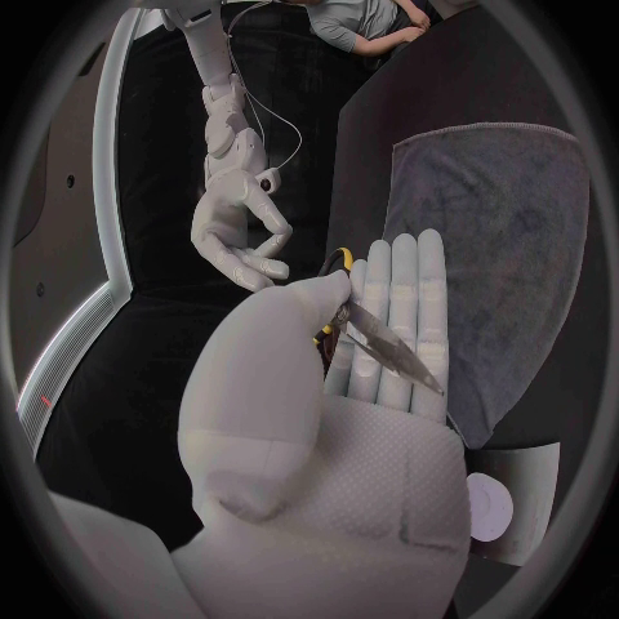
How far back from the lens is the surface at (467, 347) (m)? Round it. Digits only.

0.16

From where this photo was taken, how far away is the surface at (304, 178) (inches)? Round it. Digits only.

38

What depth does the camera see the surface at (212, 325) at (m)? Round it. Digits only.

1.03

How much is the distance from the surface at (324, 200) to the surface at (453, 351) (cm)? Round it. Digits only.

108

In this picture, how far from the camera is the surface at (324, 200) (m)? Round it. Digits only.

1.05

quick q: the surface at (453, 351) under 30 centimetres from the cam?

Yes.

